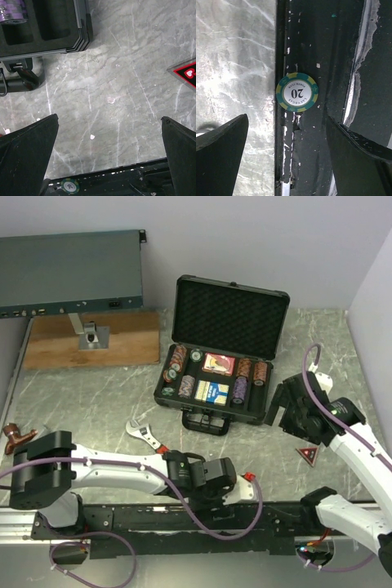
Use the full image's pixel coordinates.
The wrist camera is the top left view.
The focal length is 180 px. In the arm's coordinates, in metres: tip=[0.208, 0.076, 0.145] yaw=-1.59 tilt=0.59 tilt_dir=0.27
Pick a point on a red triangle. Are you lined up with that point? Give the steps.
Red triangle: at (195, 71)
Where the gripper would land: (128, 83)
Error right in the picture ≈ 0.095 m
Error up in the picture ≈ 0.021 m
Picture right, in the arm's axes = (cos(yaw), sin(yaw)) = (cos(-1.59), sin(-1.59)) = (-0.019, -1.000)
Picture up, in the arm's axes = (-sin(yaw), cos(yaw)) = (1.000, -0.019)
Move = error right × picture right + error up × picture up = 0.095 × (-0.019, -1.000) + 0.021 × (1.000, -0.019) = (0.019, -0.095) m
Goal = tip + move = (0.208, 0.076) + (0.019, -0.095) = (0.227, -0.019) m
Distance to move = √(0.019² + (-0.095)²) = 0.097 m
Lined up (within 0.02 m)? 0.097 ≥ 0.02, so no
